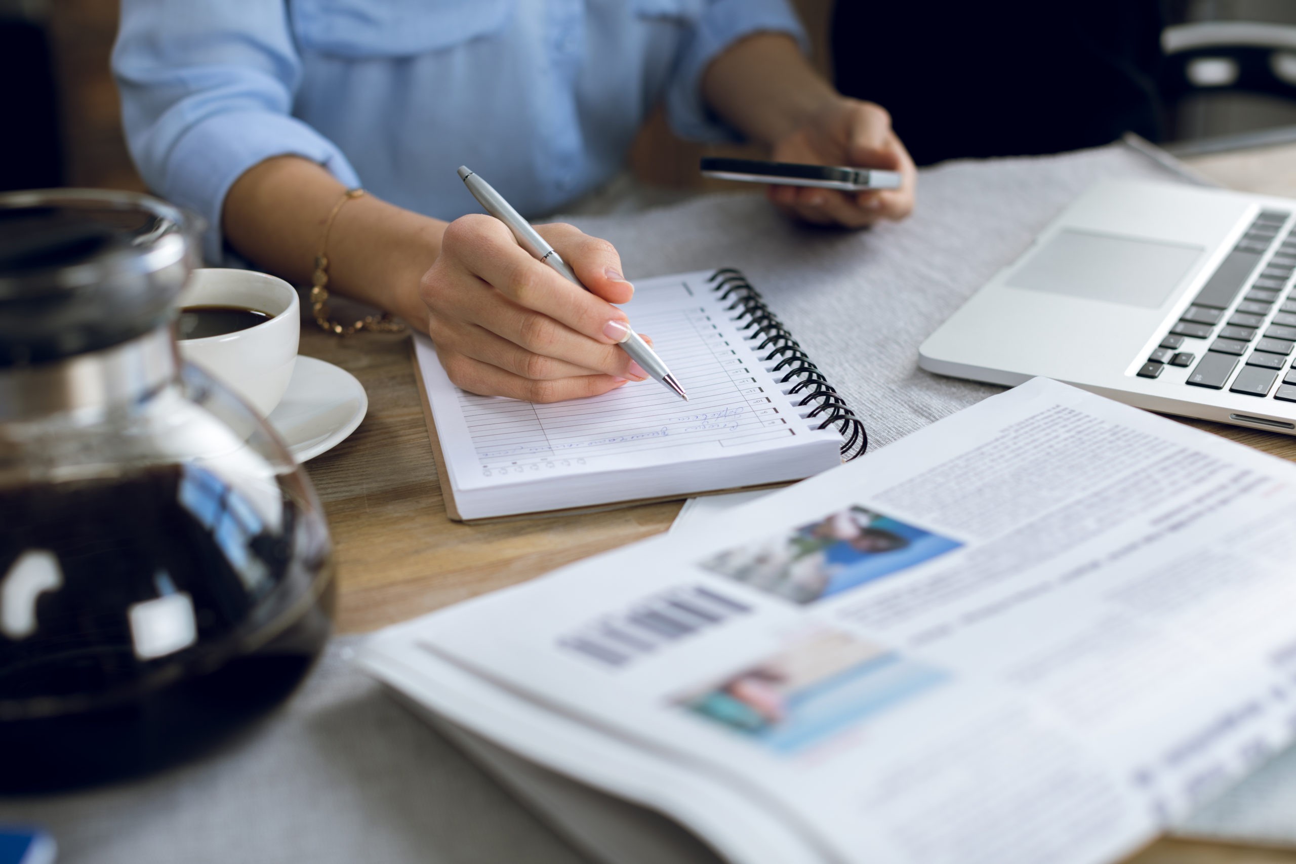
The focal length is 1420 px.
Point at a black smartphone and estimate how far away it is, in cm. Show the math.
Pixel: (800, 175)
Opposite edges: (701, 165), (898, 183)
Apparent size = √((898 − 701)² + (183 − 165)²) = 198 px
Actual size ≈ 9.6 cm
Distance = focal length × actual size ÷ apparent size = 1420 × 9.6 ÷ 198 = 68.8 cm
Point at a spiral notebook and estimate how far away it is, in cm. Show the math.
Pixel: (644, 417)
Opposite edges: (434, 456), (827, 382)
Apparent size = √((827 − 434)² + (456 − 382)²) = 400 px
Actual size ≈ 15.1 cm
Distance = focal length × actual size ÷ apparent size = 1420 × 15.1 ÷ 400 = 53.6 cm
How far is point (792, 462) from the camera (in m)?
0.517
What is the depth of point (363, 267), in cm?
64.5
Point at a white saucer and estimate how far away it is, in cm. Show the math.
Pixel: (318, 408)
Opposite edges: (290, 451), (343, 369)
Apparent size = √((343 − 290)² + (451 − 369)²) = 98 px
Actual size ≈ 3.8 cm
Distance = focal length × actual size ÷ apparent size = 1420 × 3.8 ÷ 98 = 55.1 cm
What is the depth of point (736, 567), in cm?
43.7
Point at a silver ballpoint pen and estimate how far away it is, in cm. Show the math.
Pixel: (558, 264)
Opposite edges: (459, 166), (687, 397)
Apparent size = √((687 − 459)² + (397 − 166)²) = 325 px
Actual size ≈ 12.9 cm
Distance = focal length × actual size ÷ apparent size = 1420 × 12.9 ÷ 325 = 56.4 cm
